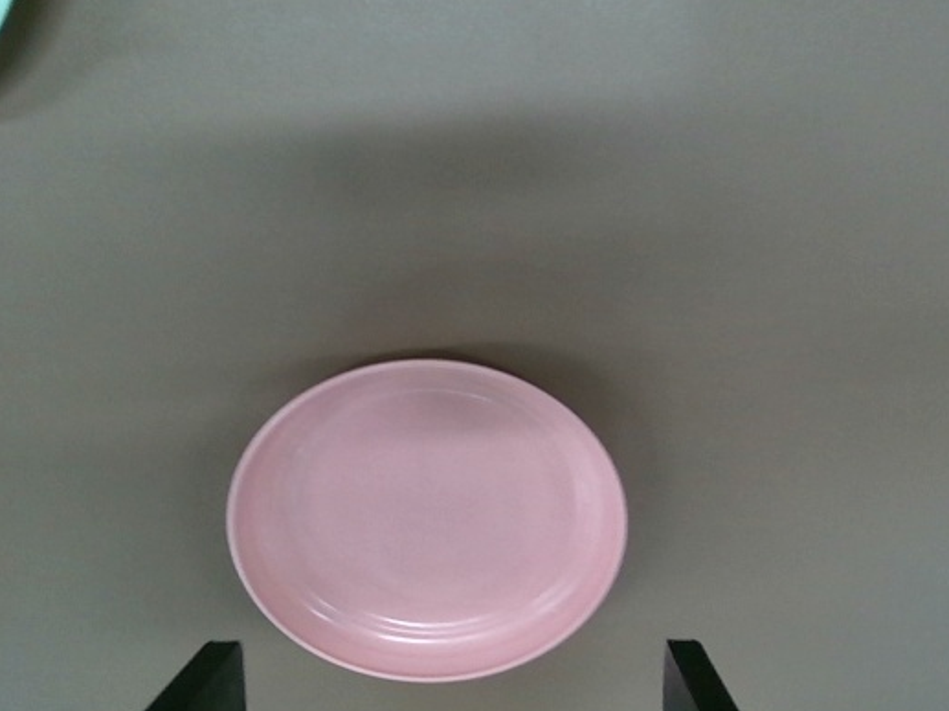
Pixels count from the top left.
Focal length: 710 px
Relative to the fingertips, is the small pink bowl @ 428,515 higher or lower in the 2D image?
Higher
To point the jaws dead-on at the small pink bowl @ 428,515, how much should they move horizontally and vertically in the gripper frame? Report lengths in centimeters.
Left 2.8 cm, down 2.4 cm
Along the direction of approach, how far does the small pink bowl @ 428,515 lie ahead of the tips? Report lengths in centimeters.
Around 20.8 cm
